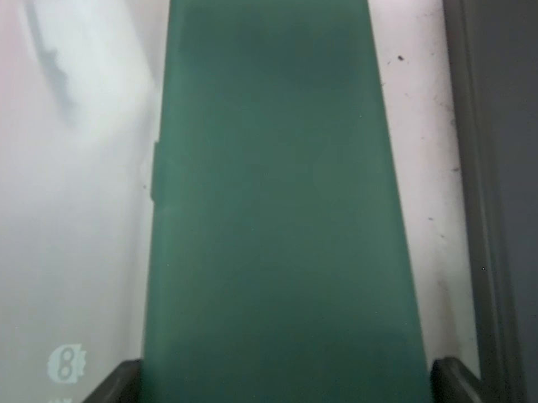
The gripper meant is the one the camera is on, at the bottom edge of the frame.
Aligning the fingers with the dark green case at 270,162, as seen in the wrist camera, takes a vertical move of 4.1 cm up.
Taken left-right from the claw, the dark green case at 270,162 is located 0.5 cm to the left.
